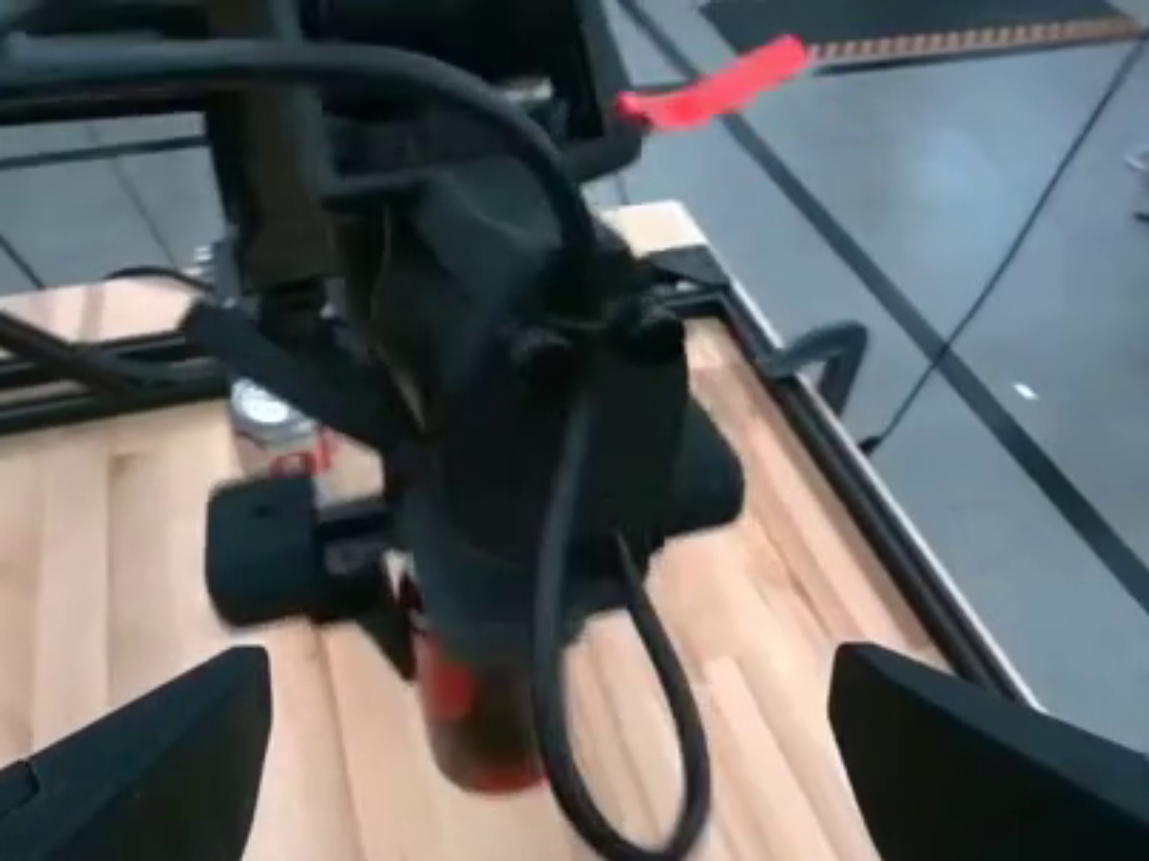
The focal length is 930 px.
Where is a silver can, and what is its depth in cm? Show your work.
Location: (283, 440)
Edges: (232, 424), (330, 444)
Size in the image = sqrt((330 - 232)^2 + (444 - 424)^2) = 100 px
Real size: about 6.1 cm
Depth = focal length * real size / size in the image = 930 * 6.1 / 100 = 56.7 cm
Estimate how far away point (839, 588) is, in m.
0.638
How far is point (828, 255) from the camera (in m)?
2.398
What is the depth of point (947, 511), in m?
1.831
